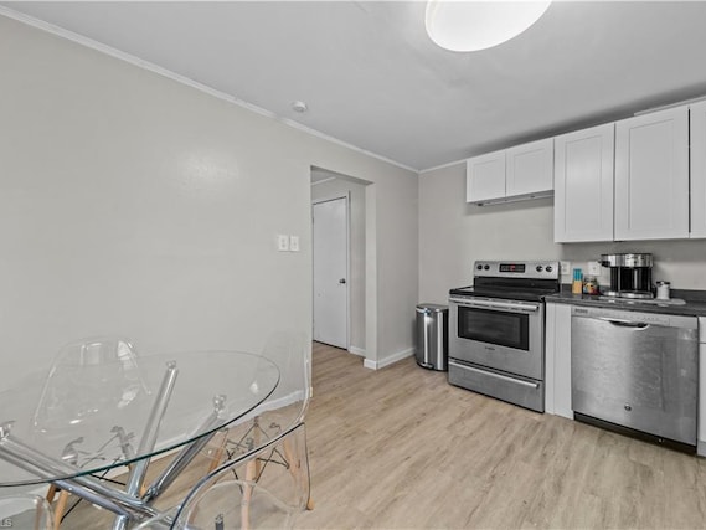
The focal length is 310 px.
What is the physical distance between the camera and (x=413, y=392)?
2904mm

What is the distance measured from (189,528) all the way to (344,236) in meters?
3.56

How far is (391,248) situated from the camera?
3735 mm

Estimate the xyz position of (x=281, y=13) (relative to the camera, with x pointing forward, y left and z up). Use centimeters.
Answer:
(150, 34, 120)

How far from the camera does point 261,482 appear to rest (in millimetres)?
1671

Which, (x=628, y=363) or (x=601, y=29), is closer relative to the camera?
(x=601, y=29)

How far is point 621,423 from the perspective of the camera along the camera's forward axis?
214 cm

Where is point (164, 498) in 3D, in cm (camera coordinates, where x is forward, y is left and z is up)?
(165, 99, -122)

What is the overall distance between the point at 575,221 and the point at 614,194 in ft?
1.04

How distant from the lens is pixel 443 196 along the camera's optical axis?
12.7ft

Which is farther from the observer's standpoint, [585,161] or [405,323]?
[405,323]

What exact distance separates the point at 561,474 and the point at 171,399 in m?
2.13

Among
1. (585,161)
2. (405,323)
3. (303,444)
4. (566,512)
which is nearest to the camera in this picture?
(303,444)

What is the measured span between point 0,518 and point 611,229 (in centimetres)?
366

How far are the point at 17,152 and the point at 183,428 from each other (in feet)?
5.09

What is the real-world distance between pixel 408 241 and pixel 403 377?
1.65 meters

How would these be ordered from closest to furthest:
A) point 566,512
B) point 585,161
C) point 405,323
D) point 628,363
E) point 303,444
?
point 303,444 → point 566,512 → point 628,363 → point 585,161 → point 405,323

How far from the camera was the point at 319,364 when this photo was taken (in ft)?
12.2

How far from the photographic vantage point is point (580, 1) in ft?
4.56

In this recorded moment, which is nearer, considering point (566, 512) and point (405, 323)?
point (566, 512)

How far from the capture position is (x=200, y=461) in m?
1.93

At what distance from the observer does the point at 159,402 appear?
53.1 inches

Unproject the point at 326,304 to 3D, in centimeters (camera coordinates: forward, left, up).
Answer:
(451, 37, -57)
